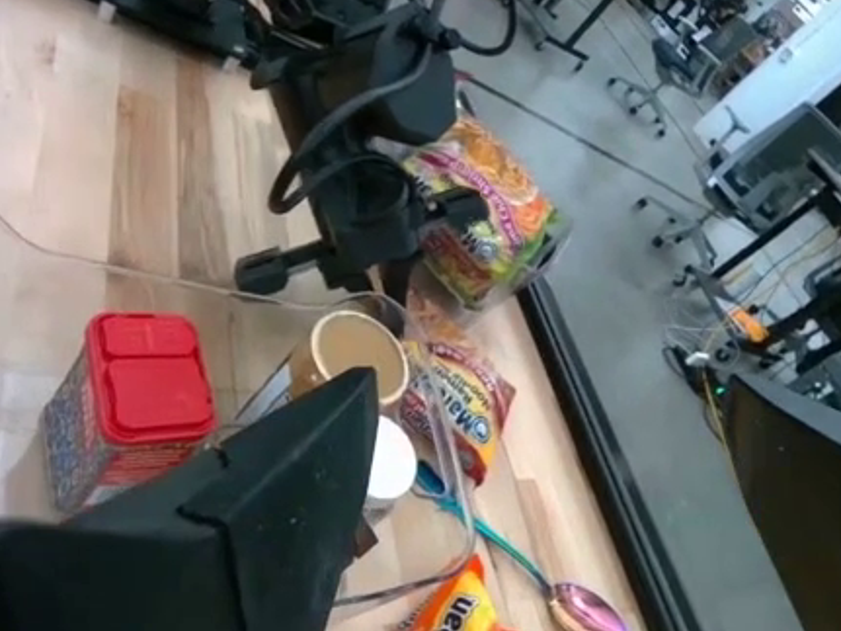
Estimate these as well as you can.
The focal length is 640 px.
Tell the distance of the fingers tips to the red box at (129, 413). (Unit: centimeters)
22.9 centimeters
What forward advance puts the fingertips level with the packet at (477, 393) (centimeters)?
33.6 centimeters
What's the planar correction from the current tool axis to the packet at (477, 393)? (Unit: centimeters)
left by 2.6 centimeters, down by 19.1 centimeters
